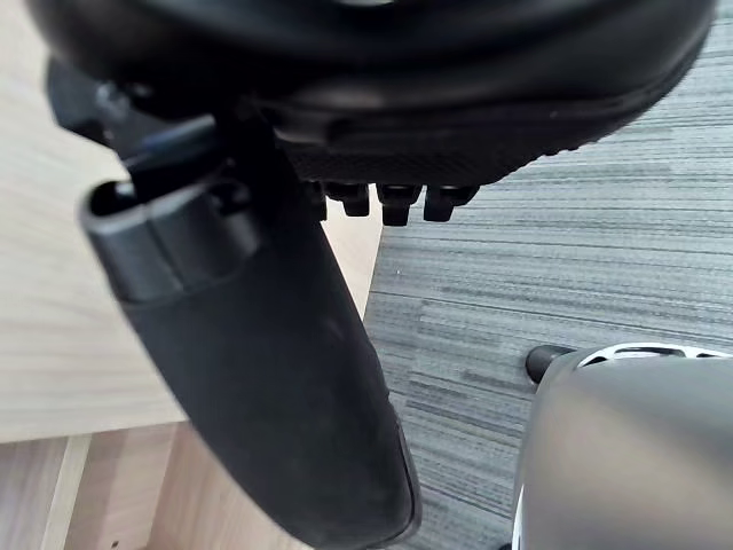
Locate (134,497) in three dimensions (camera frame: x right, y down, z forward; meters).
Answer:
(-0.476, 0.441, 0.691)

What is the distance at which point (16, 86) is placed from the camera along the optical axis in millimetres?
207

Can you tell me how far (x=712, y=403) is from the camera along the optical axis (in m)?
0.132

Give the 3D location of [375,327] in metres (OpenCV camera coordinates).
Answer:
(0.005, 0.099, 0.697)

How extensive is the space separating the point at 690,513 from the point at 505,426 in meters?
0.496

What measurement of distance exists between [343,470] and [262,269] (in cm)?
4.3

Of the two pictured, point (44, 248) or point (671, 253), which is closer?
point (44, 248)

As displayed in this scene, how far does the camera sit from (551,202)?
0.604m

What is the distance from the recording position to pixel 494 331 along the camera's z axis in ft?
1.962

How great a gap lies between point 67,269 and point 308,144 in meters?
0.280

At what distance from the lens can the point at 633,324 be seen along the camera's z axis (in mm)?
515

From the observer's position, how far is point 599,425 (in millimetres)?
148

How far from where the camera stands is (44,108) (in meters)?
0.220

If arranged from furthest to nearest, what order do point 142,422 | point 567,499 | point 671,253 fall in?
point 671,253 > point 142,422 > point 567,499

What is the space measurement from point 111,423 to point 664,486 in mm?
361

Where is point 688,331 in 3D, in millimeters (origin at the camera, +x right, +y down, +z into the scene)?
(445, 76, 485)

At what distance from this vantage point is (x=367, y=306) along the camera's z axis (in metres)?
0.715

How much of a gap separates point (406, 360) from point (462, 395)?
0.117m

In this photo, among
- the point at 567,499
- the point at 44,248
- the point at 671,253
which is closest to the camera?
the point at 567,499

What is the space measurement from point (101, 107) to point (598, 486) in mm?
179

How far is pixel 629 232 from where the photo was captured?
54.4cm

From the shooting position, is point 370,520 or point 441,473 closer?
point 370,520

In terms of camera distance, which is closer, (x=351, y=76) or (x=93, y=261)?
(x=351, y=76)
